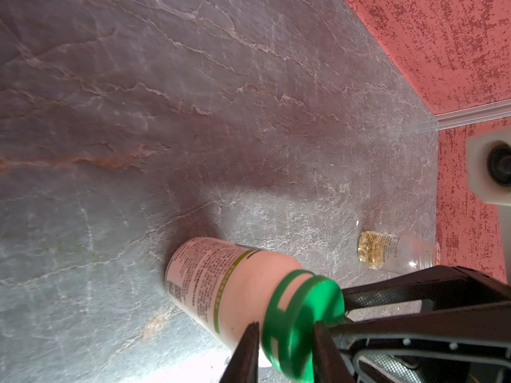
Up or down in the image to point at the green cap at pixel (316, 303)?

up

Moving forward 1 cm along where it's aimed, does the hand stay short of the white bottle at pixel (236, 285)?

yes

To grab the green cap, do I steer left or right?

right

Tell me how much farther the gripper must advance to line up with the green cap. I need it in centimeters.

0.7 cm

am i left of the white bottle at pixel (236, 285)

no

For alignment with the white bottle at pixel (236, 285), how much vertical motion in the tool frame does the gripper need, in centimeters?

0.6 cm up

